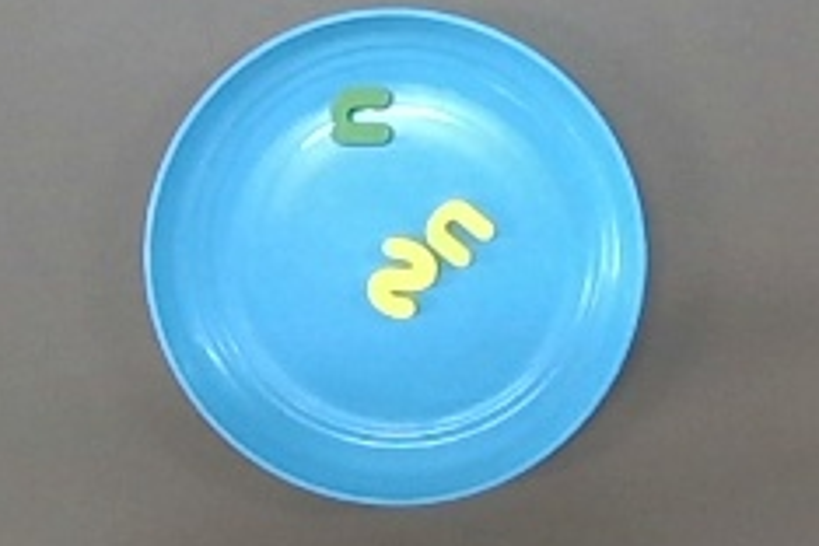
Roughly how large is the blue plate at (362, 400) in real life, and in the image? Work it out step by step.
Actual size ≈ 19.8 cm
Edge pixels: (145, 257), (645, 257)
Size in pixels = 645 − 145 = 500 px
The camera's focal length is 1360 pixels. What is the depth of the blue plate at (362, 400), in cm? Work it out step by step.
Distance from the camera = focal length × actual size / size in pixels = 1360 × 19.8 / 500 = 53.9 cm
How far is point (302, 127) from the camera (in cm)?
54.7
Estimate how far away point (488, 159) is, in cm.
54.9
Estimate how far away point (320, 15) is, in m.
0.553
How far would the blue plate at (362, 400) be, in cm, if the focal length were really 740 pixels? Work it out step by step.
Distance from the camera = focal length × actual size / size in pixels = 740 × 19.8 / 500 = 29.3 cm
